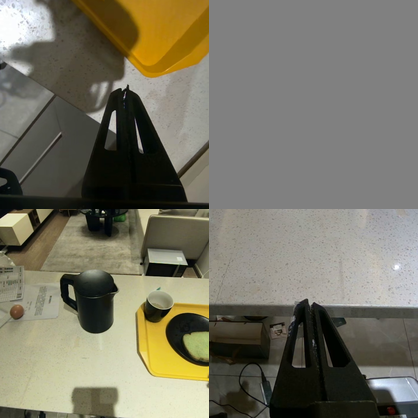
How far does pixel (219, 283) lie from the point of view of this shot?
Close to 30.5 centimetres.
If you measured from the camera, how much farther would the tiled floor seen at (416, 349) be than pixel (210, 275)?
Just about 81.7 centimetres.
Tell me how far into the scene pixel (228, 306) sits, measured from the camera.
The camera is 29.1 centimetres from pixel (228, 306).
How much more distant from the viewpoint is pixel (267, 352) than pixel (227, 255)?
73.6 centimetres more distance.
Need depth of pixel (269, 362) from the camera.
Roughly 107.6 centimetres from the viewpoint.
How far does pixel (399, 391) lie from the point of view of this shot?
About 79.5 centimetres from the camera.
